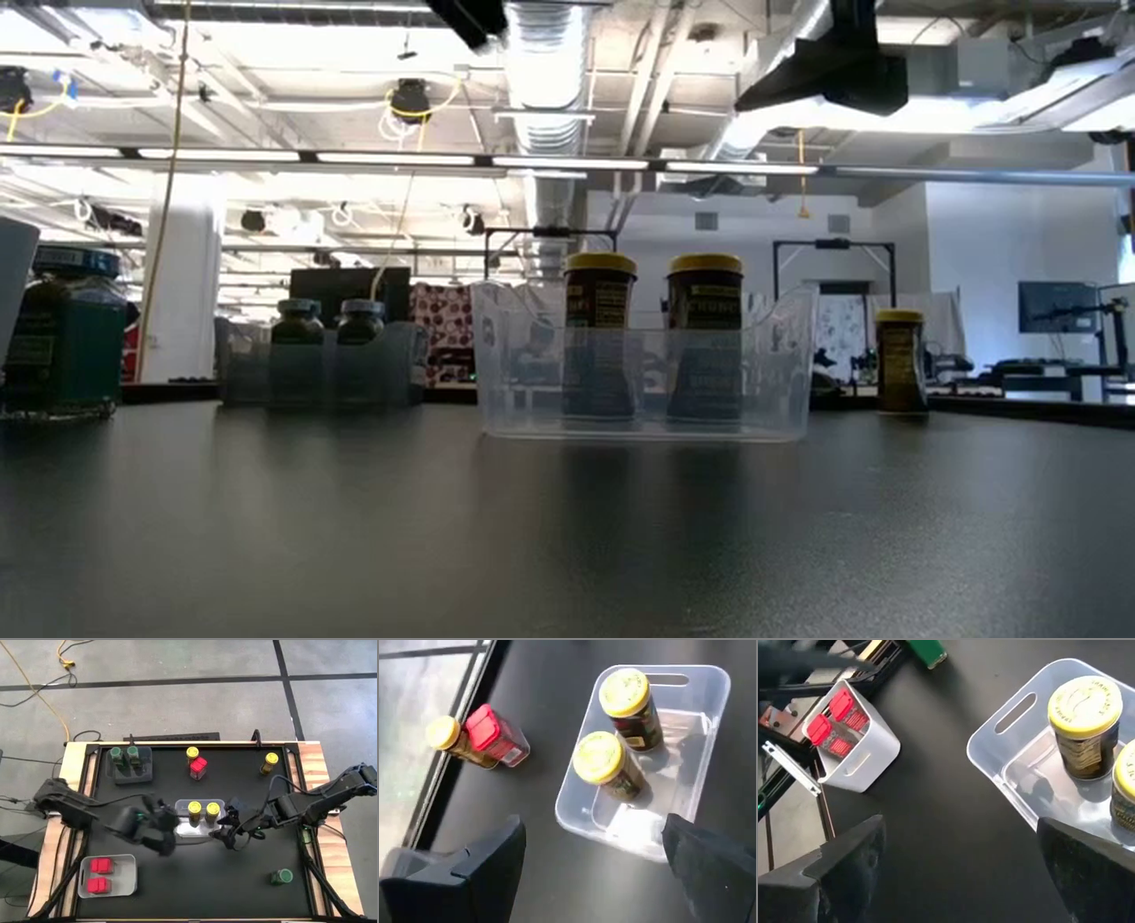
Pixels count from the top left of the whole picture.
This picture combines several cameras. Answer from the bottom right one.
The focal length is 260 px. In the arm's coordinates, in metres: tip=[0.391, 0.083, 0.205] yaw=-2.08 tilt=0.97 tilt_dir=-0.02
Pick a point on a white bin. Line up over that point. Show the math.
White bin: pixel (869, 758)
Spot straight below the gripper: (1061, 874)
Gap right in the picture ≈ -0.230 m
Gap up in the picture ≈ 0.178 m
Picture right, in the arm's axes = (cos(yaw), sin(yaw)) = (cos(-2.08), sin(-2.08)) = (-0.487, -0.873)
Picture up, in the arm's axes = (-sin(yaw), cos(yaw)) = (0.873, -0.487)
Move = gap right × picture right + gap up × picture up = -0.230 × (-0.487, -0.873) + 0.178 × (0.873, -0.487) = (0.267, 0.114) m
New position = tip + move = (0.391, 0.083) + (0.267, 0.114) = (0.658, 0.197) m
Length of the move = √(0.267² + 0.114²) = 0.290 m
Lined up to begin with (within 0.02 m)? 0.290 ≥ 0.02, so no
